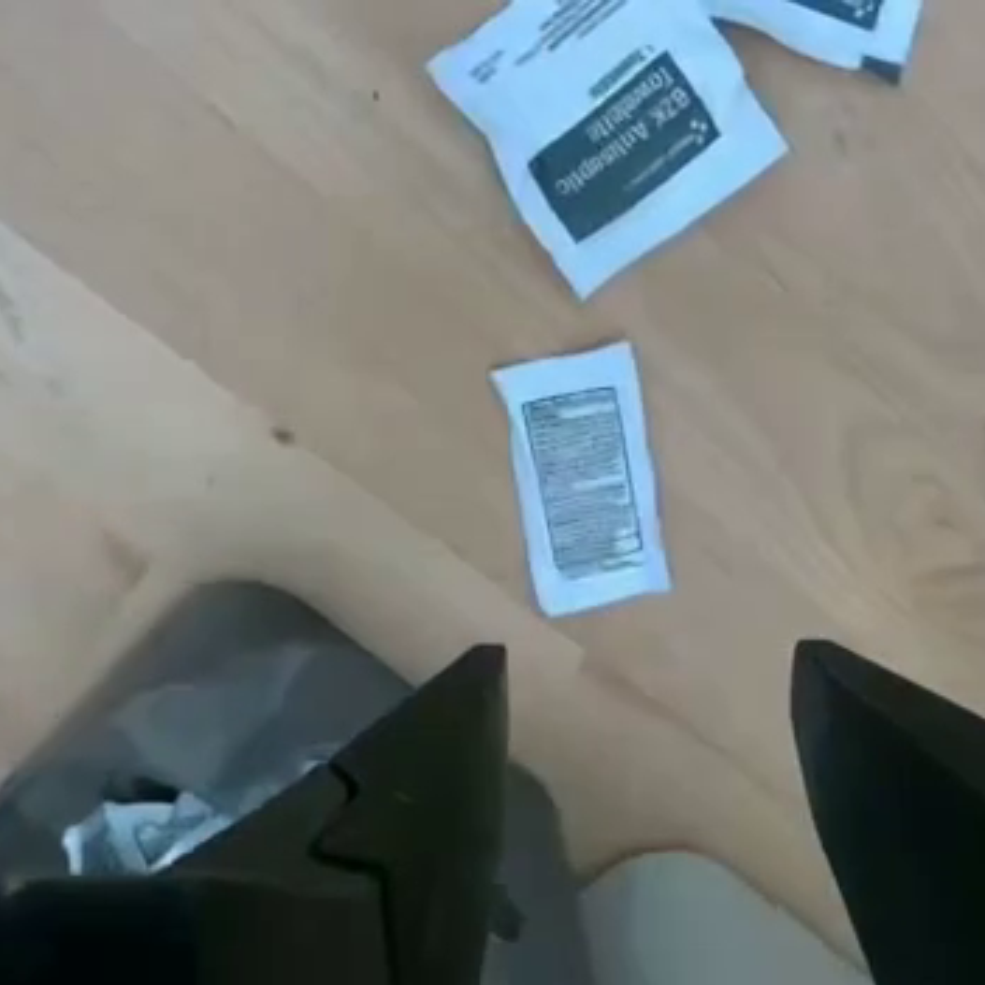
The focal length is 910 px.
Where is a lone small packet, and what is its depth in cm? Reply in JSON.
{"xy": [579, 478], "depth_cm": 21.1}
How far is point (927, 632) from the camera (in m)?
0.23
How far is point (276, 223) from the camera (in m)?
0.18
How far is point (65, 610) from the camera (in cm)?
21.7
